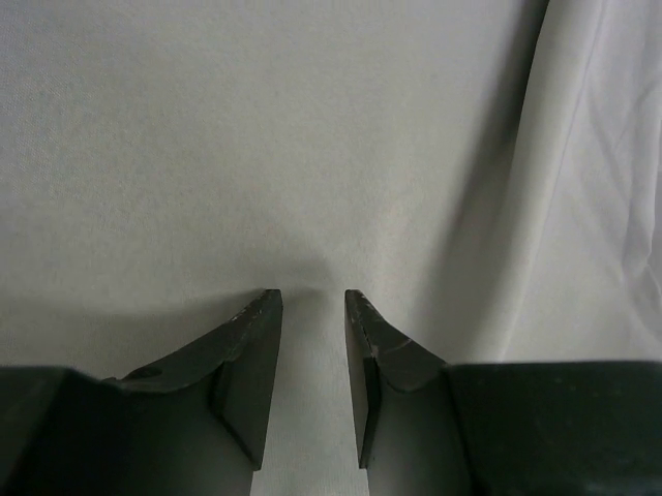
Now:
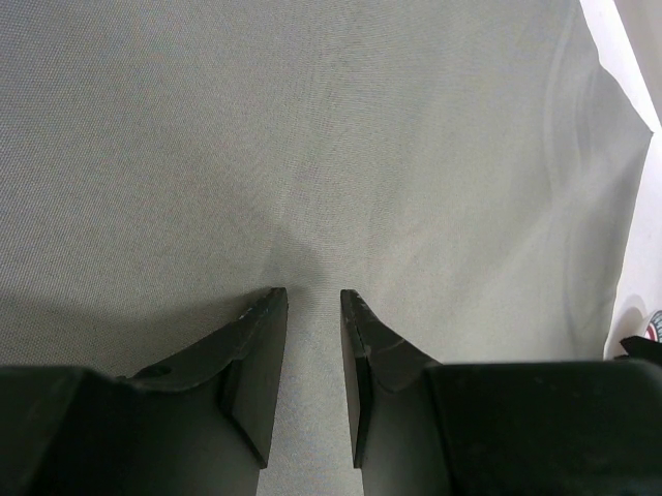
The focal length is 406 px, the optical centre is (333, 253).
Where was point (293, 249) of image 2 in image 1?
[291, 247]
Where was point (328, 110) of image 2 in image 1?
[321, 105]
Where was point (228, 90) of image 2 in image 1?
[213, 94]
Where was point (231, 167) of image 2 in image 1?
[220, 169]
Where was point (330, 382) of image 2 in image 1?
[339, 380]
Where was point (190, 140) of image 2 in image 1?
[178, 145]
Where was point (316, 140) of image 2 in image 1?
[309, 136]
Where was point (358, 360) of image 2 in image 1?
on the gripper
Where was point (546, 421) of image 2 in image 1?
on the gripper
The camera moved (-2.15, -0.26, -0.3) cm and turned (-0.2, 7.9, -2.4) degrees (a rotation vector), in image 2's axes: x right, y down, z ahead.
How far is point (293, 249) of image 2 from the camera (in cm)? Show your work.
In image 1: (291, 247)
Lens distortion: small
With the camera's turn undone = (291, 247) rotated by (0.2, -7.9, 2.4) degrees = (234, 242)
Shift in x = 234 - 293 = -59 px
Pixels from centre = 234 - 333 = -99 px
Depth = (focal length × move right - pixels from centre × move ahead) / shift = (406 × (-2.15) - (-99) × (-0.3)) / (-59) = (-872.9 - 29.7) / (-59) = -902.6 / (-59) = 15.3 cm
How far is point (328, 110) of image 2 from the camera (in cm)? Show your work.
In image 1: (321, 105)
Lens distortion: small
With the camera's turn undone = (321, 105) rotated by (0.2, -7.9, 2.4) degrees = (271, 100)
Shift in x = 271 - 328 = -57 px
Pixels from centre = 271 - 333 = -62 px
Depth = (focal length × move right - pixels from centre × move ahead) / shift = (406 × (-2.15) - (-62) × (-0.3)) / (-57) = (-872.9 - 18.6) / (-57) = -891.5 / (-57) = 15.6 cm
